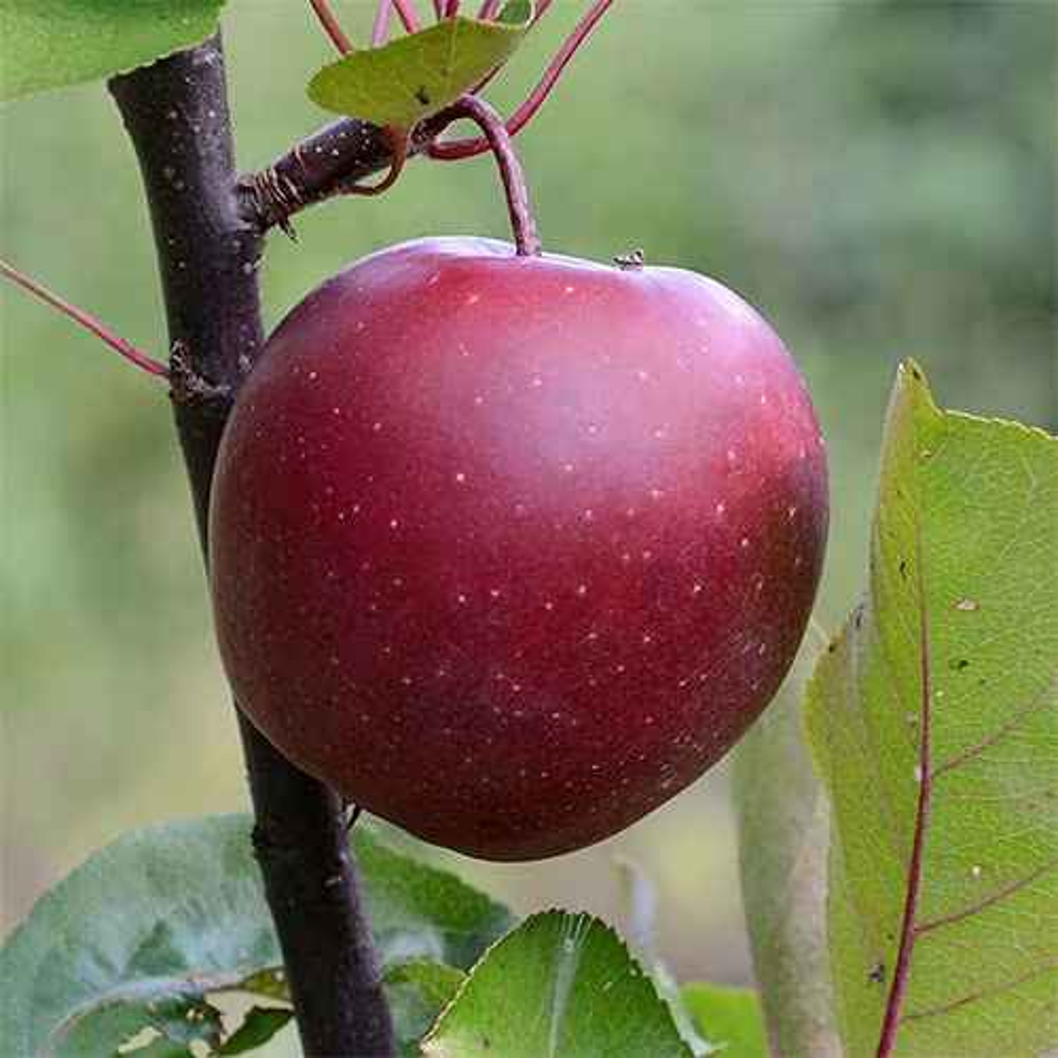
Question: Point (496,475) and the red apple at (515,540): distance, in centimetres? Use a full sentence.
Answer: The Euclidean distance from point (496,475) to the red apple at (515,540) measures 0.8 cm.

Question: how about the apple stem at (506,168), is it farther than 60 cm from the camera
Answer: no

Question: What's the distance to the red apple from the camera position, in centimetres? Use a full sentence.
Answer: Seen from the camera, the red apple lies at a depth of 29.0 cm.

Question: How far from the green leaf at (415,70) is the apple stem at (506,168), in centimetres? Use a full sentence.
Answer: A string stretched from the apple stem at (506,168) to the green leaf at (415,70) would measure 2.7 cm.

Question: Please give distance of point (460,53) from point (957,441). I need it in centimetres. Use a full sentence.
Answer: The segment joining point (460,53) and point (957,441) has a length of 6.9 cm.

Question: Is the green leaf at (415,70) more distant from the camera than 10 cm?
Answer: yes

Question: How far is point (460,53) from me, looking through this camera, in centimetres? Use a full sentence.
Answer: Point (460,53) has a depth from the camera of 27.9 cm.

